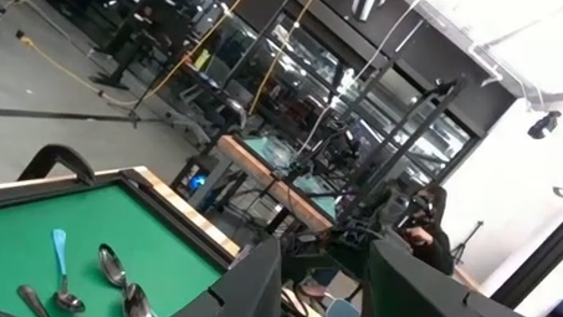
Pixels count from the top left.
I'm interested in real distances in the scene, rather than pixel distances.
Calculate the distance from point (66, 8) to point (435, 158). 4.75 m
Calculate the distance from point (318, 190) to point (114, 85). 2.90 m
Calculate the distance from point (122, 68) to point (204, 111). 0.99 m
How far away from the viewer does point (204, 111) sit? 4.38 m
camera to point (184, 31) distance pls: 3.66 m
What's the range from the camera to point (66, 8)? 4.76 m
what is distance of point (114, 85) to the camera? 4.33 m
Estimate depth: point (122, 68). 4.40 m
